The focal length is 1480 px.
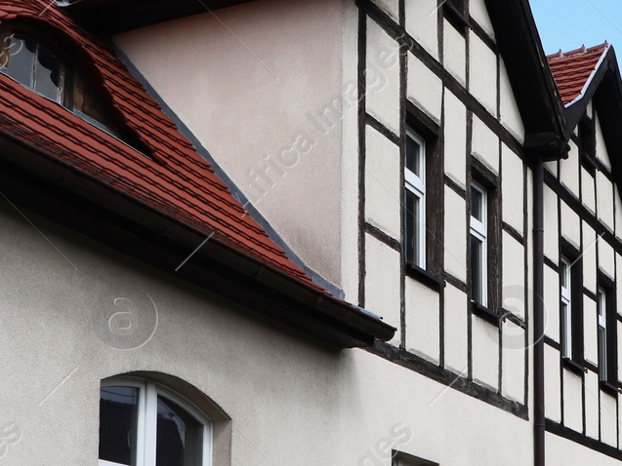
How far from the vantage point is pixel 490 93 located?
13.8 meters

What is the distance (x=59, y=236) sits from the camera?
7502mm

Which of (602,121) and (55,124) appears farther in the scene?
(602,121)

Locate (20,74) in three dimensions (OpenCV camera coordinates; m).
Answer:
(-1.70, -0.93, 8.67)

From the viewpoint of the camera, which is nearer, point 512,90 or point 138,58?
point 138,58

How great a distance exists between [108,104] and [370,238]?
2.39 meters

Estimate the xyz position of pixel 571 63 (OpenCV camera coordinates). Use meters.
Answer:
(3.09, -2.01, 17.49)

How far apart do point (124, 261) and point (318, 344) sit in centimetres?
238

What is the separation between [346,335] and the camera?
33.3 feet

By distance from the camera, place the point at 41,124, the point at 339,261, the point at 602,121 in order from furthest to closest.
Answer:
1. the point at 602,121
2. the point at 339,261
3. the point at 41,124

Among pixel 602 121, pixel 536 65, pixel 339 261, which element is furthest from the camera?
pixel 602 121

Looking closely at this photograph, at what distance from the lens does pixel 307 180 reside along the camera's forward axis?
1053cm

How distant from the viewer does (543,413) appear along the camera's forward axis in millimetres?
14452

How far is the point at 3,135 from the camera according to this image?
21.7ft

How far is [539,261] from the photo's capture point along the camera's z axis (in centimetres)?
1494

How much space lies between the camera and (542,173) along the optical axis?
15.3m

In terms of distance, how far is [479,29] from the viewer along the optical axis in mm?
13638

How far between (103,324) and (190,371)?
0.88m

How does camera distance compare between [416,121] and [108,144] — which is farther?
[416,121]

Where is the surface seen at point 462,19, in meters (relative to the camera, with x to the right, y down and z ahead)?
(1.35, -1.91, 13.14)

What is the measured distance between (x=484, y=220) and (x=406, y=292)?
2.54 meters

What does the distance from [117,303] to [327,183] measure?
2.88m

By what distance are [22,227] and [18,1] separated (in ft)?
7.51
